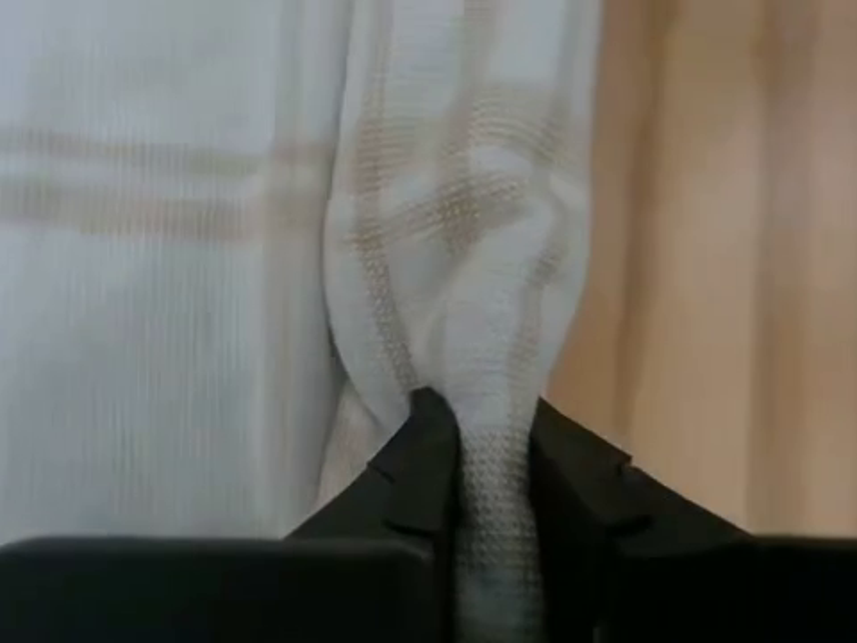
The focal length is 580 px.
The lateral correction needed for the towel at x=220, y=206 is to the left.
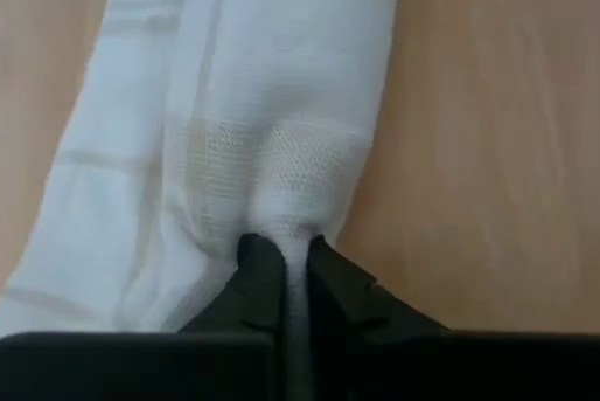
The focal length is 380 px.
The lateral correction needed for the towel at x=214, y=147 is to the left.
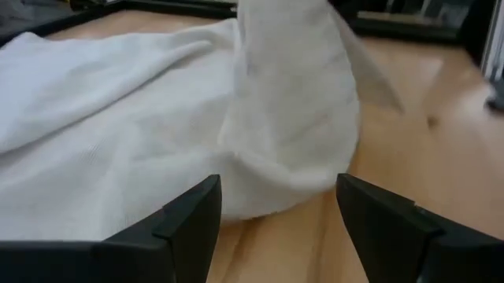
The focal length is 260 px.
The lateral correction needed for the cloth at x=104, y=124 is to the left.
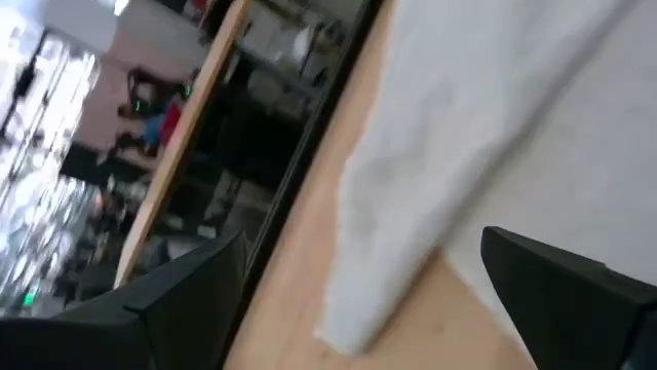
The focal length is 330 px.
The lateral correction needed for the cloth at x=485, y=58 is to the right.
